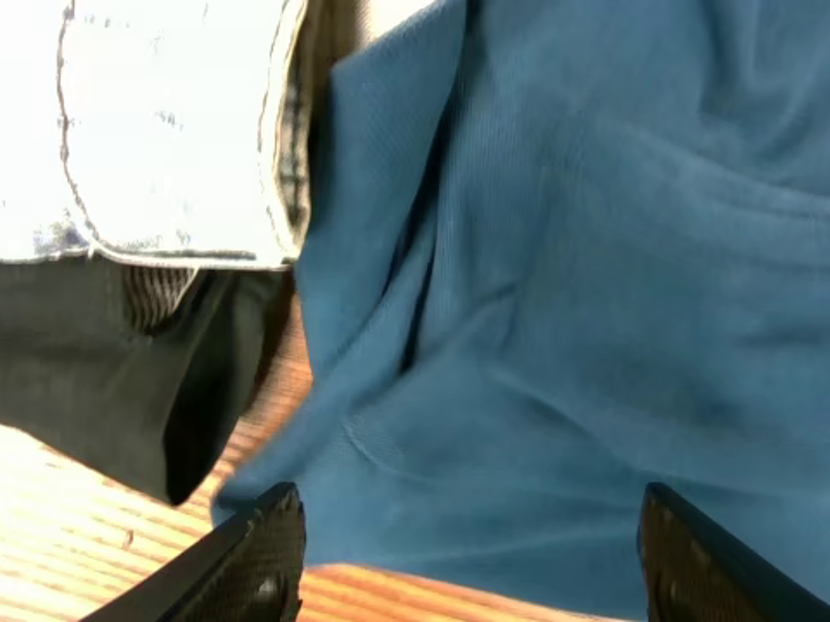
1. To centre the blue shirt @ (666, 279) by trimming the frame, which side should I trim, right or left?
Left.
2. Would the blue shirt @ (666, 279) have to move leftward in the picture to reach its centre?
Yes.
